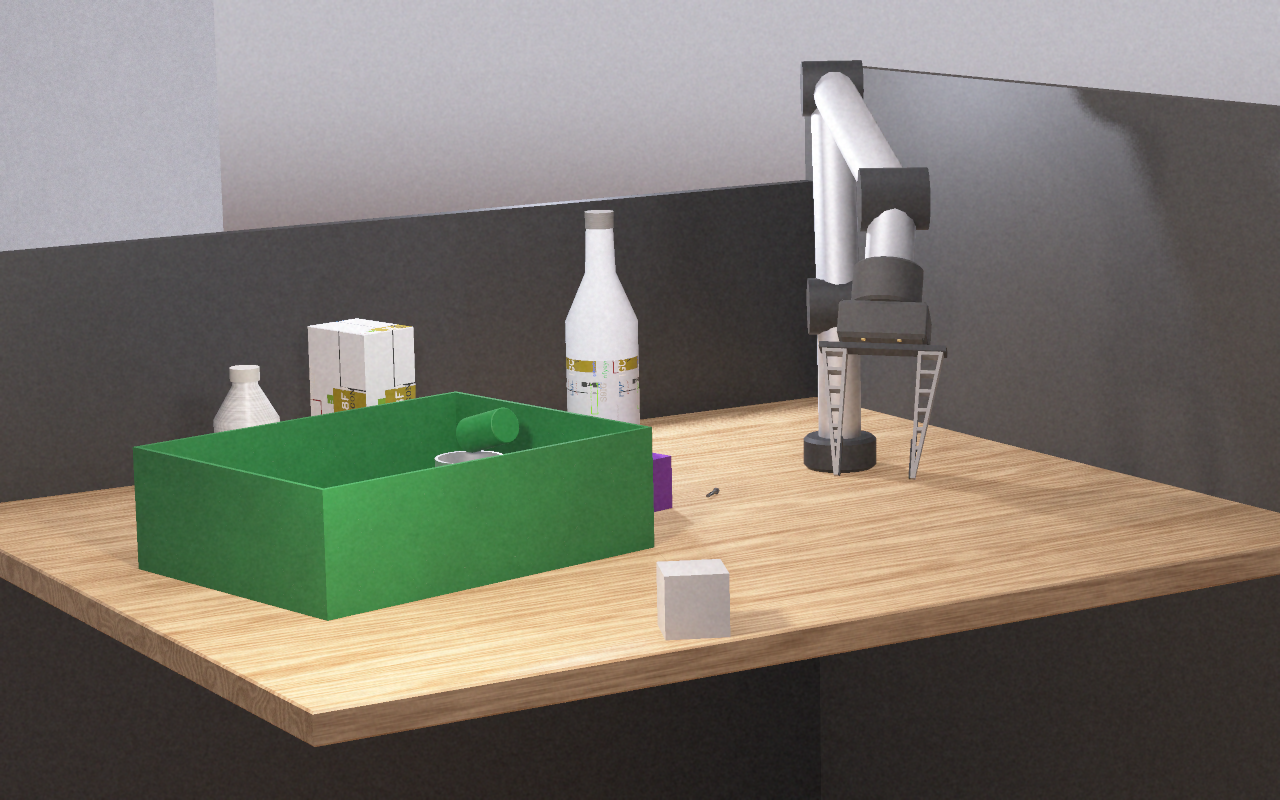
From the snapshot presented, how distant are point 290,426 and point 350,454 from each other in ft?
0.273

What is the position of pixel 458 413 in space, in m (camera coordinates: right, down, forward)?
(-0.188, 0.014, 3.359)

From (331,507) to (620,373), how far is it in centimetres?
54.9

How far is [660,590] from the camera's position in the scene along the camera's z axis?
283.1 centimetres

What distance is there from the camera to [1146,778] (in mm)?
3495

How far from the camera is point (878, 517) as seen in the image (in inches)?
129.20

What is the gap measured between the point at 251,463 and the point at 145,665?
0.459m

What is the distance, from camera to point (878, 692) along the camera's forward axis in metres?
3.922

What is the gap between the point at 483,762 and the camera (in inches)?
149.45

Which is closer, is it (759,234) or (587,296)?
(587,296)

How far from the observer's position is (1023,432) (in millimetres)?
3617

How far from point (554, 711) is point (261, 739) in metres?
0.379

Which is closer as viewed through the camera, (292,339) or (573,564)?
(573,564)

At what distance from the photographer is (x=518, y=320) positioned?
12.256 feet

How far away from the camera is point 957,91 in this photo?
11.986 feet

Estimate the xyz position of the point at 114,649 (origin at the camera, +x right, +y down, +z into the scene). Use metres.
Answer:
(-0.573, 0.272, 3.533)
